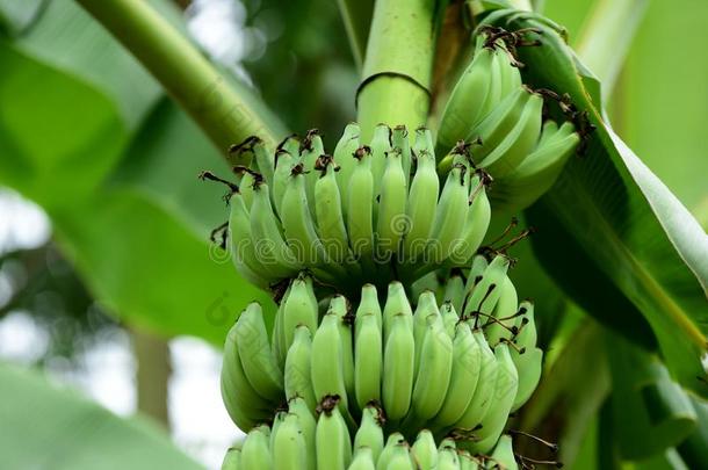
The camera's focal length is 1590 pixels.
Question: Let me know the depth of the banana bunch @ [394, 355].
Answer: The camera is 1.44 m from the banana bunch @ [394, 355].

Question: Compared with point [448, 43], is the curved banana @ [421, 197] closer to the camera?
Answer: yes

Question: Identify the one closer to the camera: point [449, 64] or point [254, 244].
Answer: Point [254, 244] is the nearer one.

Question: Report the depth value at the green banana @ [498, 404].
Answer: Estimated at 1.47 m.

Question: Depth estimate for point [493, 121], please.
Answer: Close to 1.60 m.

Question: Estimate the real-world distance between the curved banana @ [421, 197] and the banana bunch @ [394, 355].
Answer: Around 0.16 m, point to point.

